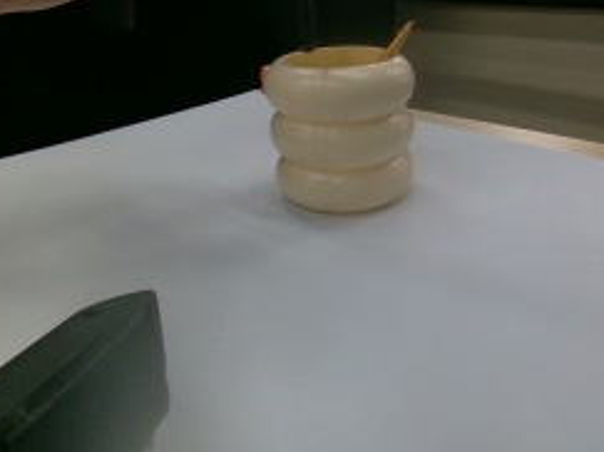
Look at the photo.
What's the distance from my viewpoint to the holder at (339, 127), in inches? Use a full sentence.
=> Along the camera's viewing axis, the holder at (339, 127) is 13.7 inches out.
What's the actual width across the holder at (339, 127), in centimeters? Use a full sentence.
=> The span of the holder at (339, 127) from edge to edge is 9.7 centimeters.
